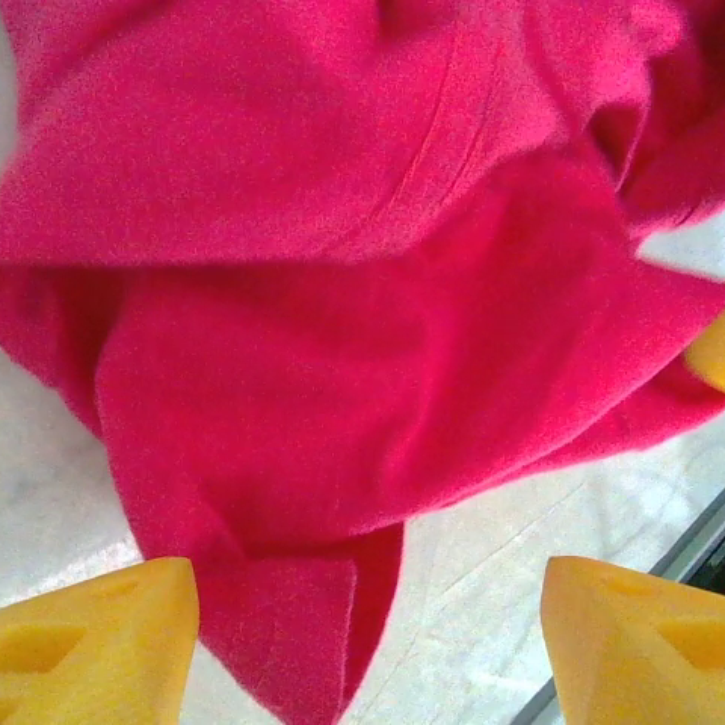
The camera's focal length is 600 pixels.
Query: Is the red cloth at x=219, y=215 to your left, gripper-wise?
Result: Yes.
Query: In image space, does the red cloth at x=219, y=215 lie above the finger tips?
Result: Yes.
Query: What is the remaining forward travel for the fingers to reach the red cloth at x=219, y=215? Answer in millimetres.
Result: 28
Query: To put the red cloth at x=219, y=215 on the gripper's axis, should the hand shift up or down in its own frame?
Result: up
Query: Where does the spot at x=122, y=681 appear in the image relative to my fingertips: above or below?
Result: Below.
